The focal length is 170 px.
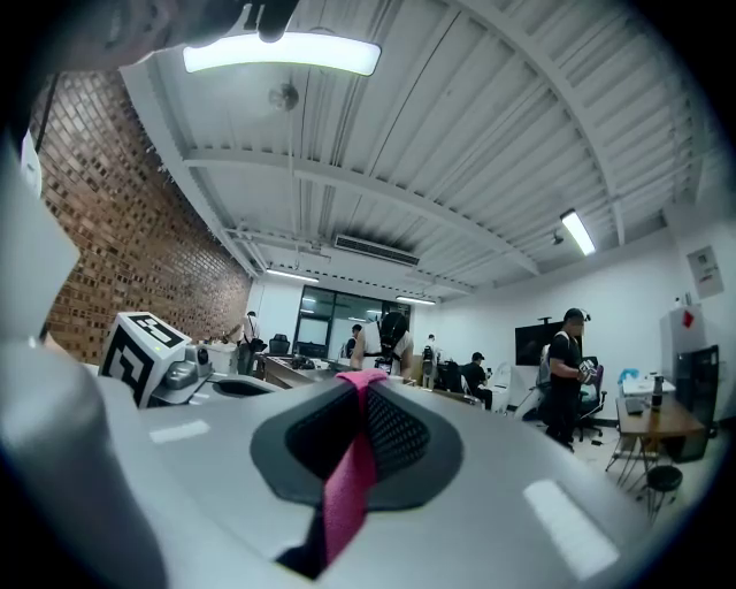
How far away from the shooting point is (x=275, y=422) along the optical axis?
2.09 inches

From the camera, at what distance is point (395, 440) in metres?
0.072

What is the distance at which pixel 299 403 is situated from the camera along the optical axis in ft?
0.223
